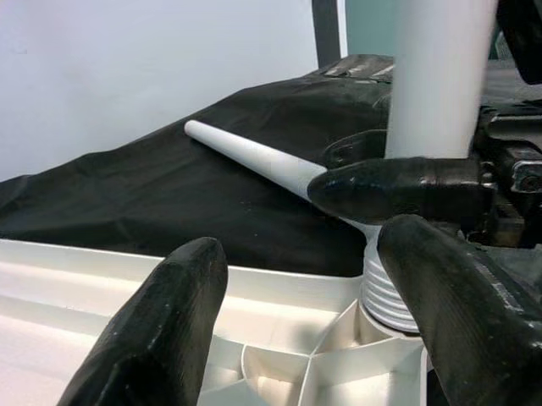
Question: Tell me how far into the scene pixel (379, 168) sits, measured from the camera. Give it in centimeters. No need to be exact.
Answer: 14

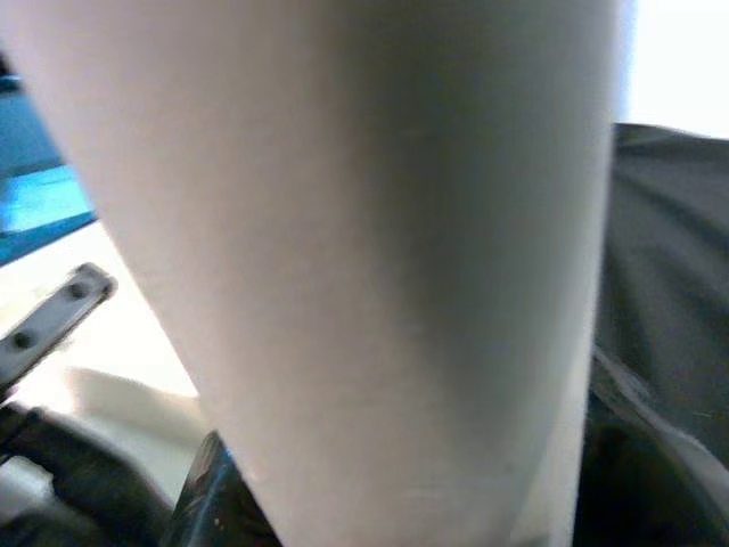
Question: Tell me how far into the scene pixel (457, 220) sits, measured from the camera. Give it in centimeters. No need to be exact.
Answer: 4

